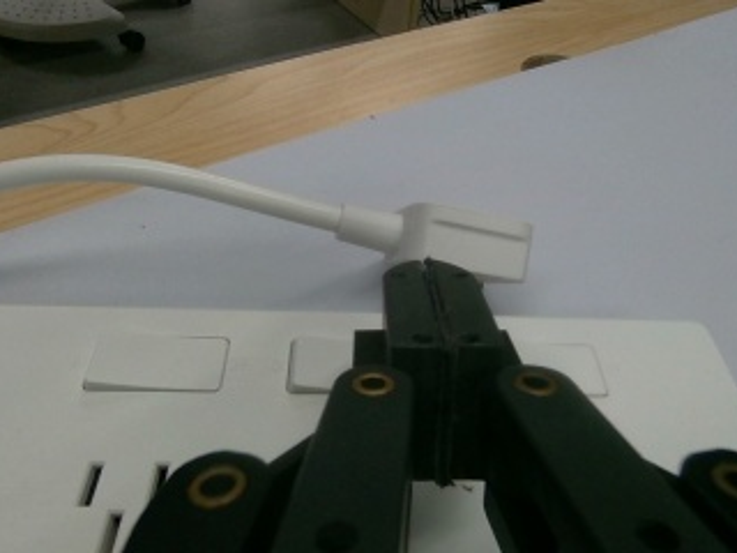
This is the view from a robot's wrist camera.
<question>is there a white plug here
True or false?</question>
<answer>true</answer>
